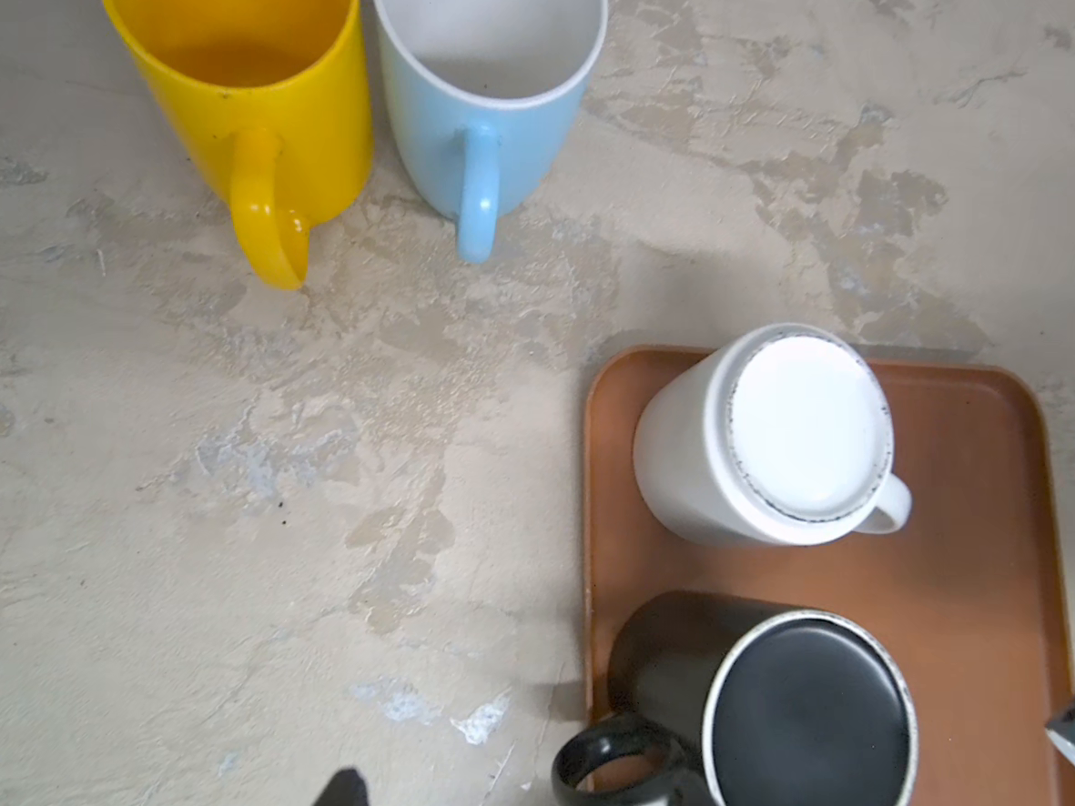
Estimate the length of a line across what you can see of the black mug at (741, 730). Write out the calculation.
True span ≈ 11.9 cm
Endpoints: (611, 705), (916, 764)
Apparent span = √((916 - 611)² + (764 - 705)²) = 311 px
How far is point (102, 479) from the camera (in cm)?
26.4
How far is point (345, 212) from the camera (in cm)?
29.8
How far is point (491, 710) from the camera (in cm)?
28.2
